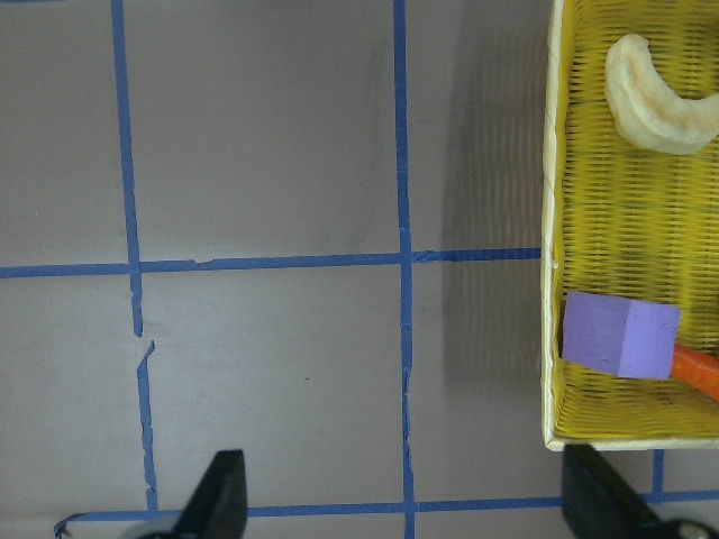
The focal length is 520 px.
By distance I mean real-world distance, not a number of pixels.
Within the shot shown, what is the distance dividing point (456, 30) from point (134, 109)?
0.286 metres

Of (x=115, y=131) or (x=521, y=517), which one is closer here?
(x=115, y=131)

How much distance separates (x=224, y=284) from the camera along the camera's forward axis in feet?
1.545

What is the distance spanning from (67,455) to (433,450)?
344 mm

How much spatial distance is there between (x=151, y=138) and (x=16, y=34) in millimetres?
144

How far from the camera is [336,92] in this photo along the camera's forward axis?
0.453 metres

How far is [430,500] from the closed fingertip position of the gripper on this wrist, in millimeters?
376

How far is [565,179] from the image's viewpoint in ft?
1.496

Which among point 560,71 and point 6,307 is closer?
point 560,71

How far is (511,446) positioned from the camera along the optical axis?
1.608 feet

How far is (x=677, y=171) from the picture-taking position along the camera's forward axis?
45.7cm

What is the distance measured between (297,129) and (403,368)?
0.235m

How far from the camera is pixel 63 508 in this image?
19.62 inches

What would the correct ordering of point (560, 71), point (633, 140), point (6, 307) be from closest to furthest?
point (560, 71), point (633, 140), point (6, 307)

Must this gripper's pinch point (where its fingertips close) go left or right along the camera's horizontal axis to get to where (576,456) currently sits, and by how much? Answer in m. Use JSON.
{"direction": "right", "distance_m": 0.044}

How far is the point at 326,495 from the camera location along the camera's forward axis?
1.624ft

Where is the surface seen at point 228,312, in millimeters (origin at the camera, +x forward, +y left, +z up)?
(474, 121, -39)

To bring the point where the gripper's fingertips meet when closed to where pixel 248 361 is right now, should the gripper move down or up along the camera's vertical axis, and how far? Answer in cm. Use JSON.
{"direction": "down", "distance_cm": 2.6}

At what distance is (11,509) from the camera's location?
19.66 inches

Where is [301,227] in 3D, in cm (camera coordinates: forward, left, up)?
(46.5, 5.4, 3.8)

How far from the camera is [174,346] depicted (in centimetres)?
47.8

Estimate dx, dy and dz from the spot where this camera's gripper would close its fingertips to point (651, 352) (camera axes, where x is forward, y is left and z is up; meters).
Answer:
(0.238, -0.209, -0.005)

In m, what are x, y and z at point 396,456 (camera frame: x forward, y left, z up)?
(0.491, -0.032, -0.176)

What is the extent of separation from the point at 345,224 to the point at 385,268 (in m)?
0.054

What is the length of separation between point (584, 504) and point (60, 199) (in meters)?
0.477

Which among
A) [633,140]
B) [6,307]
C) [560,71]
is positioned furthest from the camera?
[6,307]
